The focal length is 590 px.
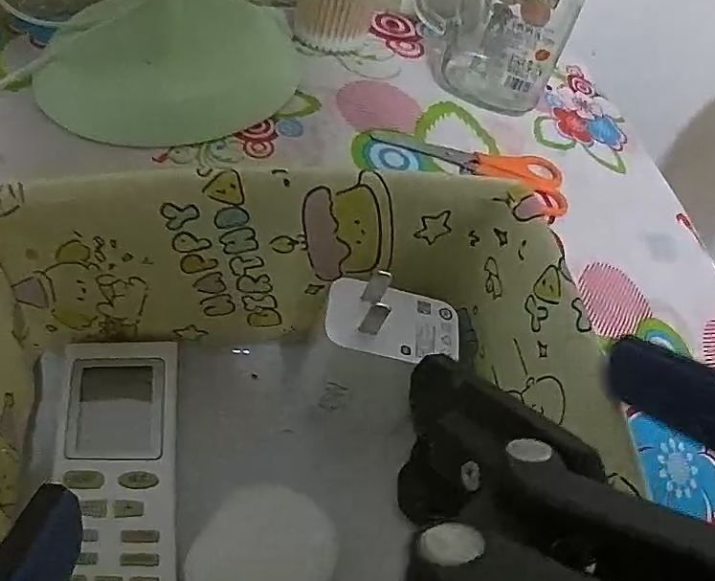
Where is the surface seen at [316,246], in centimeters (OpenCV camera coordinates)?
(-1.4, -1.5, 19.7)

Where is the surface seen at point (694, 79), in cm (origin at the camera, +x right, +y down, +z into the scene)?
(42.6, -26.4, 61.3)

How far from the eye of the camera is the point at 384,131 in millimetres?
357

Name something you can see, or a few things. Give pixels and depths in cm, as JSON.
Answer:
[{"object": "yellow cartoon-print storage box", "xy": [108, 252], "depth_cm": 17.8}, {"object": "white plug adapter", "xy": [391, 324], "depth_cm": 19.6}, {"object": "white remote control", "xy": [122, 501], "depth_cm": 17.3}]

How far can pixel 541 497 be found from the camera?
73mm

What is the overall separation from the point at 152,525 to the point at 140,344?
7.0cm

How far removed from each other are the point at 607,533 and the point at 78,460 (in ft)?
0.563

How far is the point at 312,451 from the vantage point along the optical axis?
0.725 ft

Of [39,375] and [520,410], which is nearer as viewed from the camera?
[520,410]

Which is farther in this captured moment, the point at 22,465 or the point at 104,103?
the point at 104,103

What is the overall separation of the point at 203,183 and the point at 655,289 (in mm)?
286

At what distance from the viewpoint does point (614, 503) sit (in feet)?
0.225

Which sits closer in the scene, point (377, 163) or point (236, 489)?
point (236, 489)

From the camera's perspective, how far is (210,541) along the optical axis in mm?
175

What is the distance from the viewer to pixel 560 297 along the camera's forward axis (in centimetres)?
17.8

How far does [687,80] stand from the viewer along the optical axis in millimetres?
613

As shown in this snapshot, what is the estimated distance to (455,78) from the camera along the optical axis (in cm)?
38.9

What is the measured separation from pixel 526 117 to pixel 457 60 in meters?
0.070
